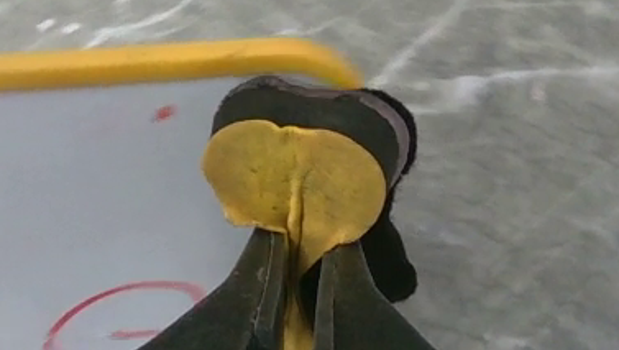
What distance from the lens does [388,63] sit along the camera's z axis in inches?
11.58

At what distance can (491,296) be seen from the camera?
0.285 meters

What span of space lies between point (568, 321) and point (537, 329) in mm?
13

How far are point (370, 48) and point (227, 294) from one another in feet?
0.684

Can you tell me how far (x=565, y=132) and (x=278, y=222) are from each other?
197mm

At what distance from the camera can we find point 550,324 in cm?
28.3

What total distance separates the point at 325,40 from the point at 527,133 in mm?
92

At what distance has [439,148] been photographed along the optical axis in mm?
291

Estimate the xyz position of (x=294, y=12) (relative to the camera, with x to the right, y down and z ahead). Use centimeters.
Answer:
(-0.6, -6.8, 29.7)

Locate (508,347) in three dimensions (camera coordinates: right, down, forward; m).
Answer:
(0.080, 0.069, 0.283)

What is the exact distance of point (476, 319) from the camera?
28.4 centimetres

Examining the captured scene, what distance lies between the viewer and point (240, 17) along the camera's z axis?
297mm

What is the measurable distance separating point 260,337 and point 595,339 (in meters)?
0.234

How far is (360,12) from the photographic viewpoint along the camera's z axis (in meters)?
0.296

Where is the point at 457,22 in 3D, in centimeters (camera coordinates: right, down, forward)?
(6.2, -6.4, 29.5)

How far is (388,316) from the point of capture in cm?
9.3

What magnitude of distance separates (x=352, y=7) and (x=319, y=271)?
0.204m

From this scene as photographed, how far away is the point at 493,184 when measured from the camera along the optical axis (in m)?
0.289
